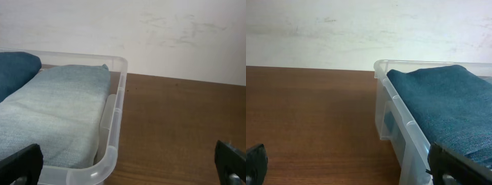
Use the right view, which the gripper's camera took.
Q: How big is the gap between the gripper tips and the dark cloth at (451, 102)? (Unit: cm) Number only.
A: 20.4
